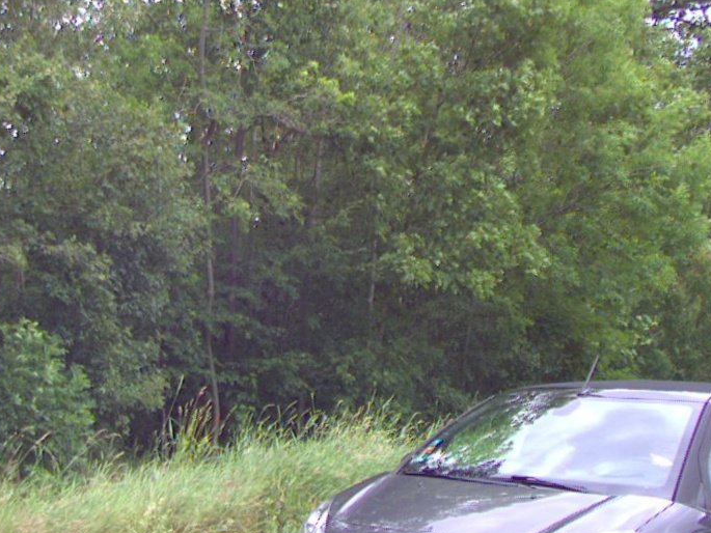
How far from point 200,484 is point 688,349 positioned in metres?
20.0

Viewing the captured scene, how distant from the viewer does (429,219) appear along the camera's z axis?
1856 cm

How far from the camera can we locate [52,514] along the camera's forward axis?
6.22 meters

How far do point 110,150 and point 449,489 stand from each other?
7.76 meters

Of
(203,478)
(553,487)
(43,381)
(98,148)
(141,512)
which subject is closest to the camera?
(553,487)

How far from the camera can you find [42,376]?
1091 centimetres

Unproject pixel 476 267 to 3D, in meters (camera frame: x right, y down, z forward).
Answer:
(1.89, 0.04, 17.94)

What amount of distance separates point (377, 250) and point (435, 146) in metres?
2.73

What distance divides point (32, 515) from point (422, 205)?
12.7m

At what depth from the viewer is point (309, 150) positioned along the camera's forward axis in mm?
20316

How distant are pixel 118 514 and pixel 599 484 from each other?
3220mm

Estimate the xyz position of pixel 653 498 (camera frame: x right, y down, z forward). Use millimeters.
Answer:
(1171, 913, 4494)

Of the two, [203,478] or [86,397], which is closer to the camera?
[203,478]

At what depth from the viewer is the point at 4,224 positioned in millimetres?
11167

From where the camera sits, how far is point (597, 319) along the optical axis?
2235 cm

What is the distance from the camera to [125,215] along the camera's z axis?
11970mm

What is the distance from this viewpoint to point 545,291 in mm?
21769

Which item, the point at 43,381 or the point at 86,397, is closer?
the point at 43,381

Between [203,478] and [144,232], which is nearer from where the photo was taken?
[203,478]

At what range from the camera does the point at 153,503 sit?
6.70 meters

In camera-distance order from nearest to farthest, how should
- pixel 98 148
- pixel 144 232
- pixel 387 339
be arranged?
pixel 98 148 < pixel 144 232 < pixel 387 339

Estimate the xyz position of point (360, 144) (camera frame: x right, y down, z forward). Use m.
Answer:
(0.01, -1.88, 17.39)

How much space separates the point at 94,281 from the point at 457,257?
24.5 ft
